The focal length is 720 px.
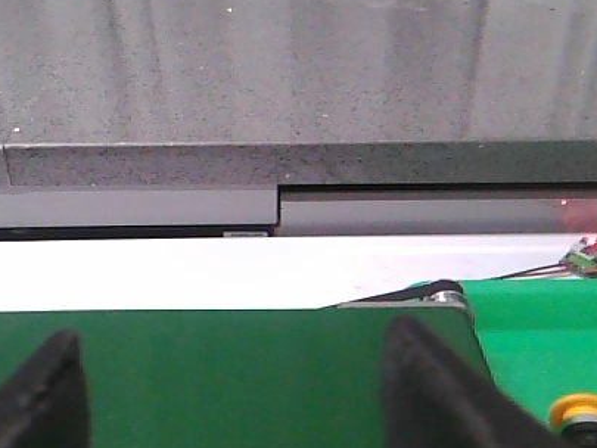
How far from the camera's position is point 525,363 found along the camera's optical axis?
0.506 metres

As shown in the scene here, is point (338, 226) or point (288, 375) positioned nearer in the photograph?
point (288, 375)

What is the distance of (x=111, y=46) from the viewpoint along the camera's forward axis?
756 millimetres

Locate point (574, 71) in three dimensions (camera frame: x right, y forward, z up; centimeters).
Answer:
(25.3, 69.6, 14.2)

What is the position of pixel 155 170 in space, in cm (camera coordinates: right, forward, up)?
(-11.6, 58.1, 4.4)

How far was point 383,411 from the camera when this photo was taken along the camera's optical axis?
115 mm

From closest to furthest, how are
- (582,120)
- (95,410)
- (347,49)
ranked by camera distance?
(95,410), (582,120), (347,49)

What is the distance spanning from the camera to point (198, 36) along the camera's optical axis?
2.569 feet

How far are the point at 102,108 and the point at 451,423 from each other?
58.4 cm

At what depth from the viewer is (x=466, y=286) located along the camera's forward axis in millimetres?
529

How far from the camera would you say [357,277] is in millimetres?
581

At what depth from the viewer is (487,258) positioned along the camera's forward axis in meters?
0.605

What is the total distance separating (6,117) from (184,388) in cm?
34.1

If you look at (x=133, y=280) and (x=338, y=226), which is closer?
(x=133, y=280)

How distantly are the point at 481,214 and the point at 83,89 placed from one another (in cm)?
37.5

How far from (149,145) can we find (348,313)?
227 mm

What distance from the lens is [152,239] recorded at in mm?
618

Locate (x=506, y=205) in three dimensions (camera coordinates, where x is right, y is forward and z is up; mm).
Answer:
(172, 630, 16)

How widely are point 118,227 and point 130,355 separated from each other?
9.43 inches

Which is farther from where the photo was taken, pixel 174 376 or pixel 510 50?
pixel 510 50

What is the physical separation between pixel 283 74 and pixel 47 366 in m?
0.621

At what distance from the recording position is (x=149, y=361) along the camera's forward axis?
1.336 ft

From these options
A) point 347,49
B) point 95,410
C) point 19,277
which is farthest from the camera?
point 347,49
